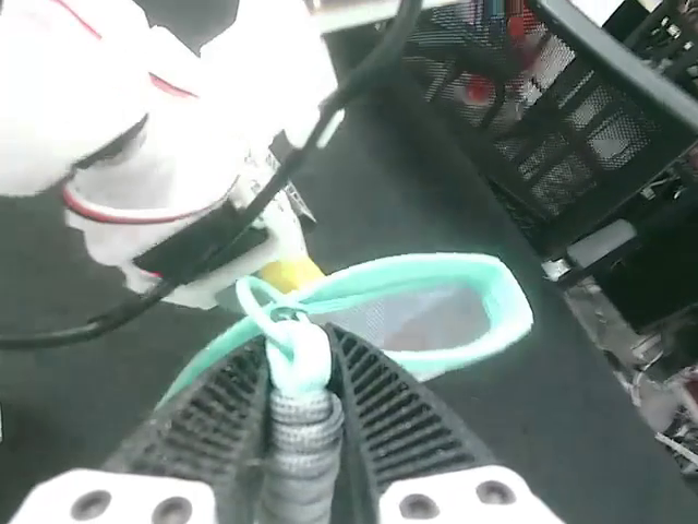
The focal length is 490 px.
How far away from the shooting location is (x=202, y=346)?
0.336 m

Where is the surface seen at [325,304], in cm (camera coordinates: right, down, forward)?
(-0.9, 1.3, 15.0)

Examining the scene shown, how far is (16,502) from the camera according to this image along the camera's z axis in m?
0.259

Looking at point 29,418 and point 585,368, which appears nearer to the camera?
point 29,418

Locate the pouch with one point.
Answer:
[436, 306]

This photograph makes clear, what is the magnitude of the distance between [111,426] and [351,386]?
0.251 m

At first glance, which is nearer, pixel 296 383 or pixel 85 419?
pixel 296 383

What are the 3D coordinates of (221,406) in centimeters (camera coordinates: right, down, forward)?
(-2.5, 2.7, 9.2)

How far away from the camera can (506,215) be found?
1.674 feet

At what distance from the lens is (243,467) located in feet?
0.277

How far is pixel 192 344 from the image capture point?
33.4cm

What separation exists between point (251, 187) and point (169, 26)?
1.179 ft

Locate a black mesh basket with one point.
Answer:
(589,120)

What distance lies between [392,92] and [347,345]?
1.545 ft

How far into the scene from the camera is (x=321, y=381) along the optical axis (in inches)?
4.05

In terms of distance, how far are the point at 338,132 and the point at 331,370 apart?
0.401 m

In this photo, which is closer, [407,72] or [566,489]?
[566,489]

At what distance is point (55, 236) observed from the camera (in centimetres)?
33.7

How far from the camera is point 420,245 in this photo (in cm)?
44.8
